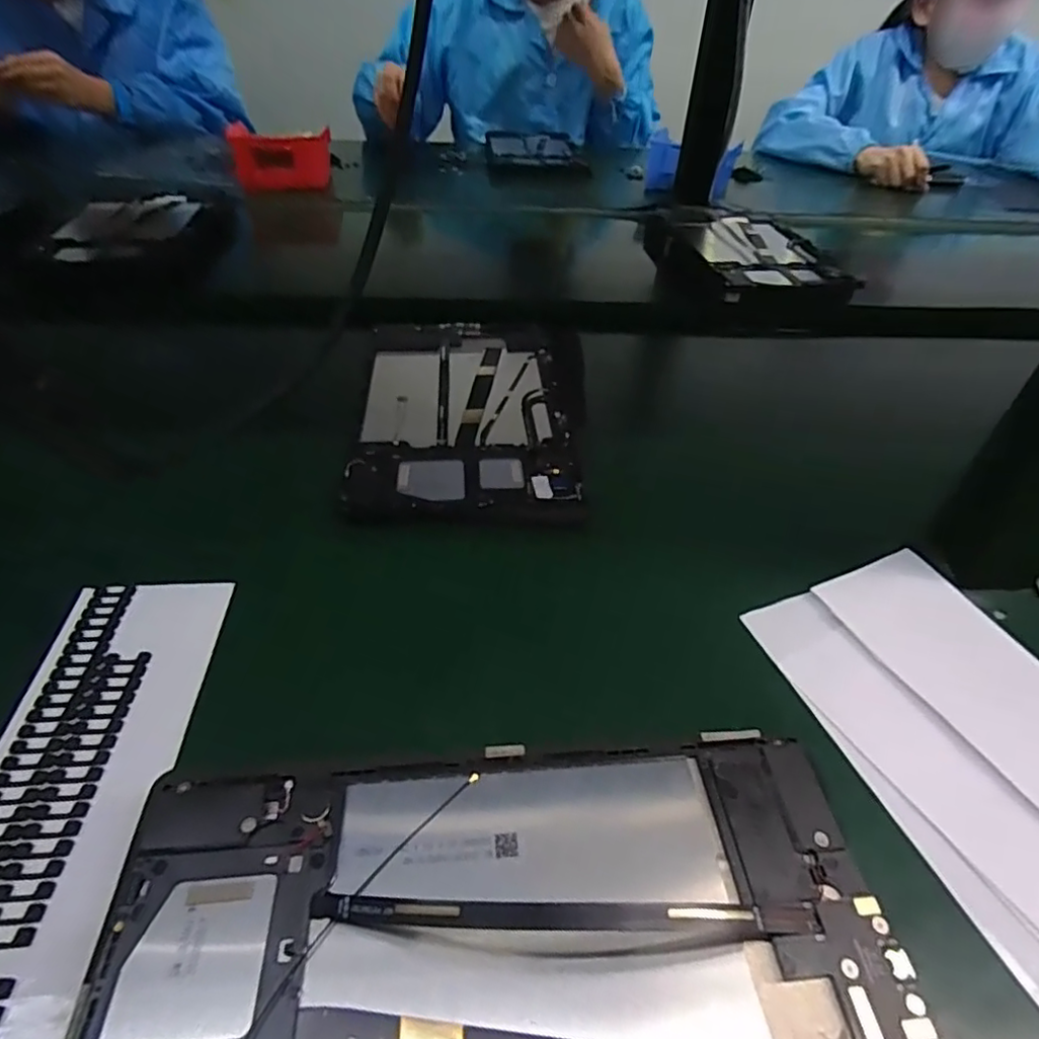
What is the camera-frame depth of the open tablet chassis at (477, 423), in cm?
44.9
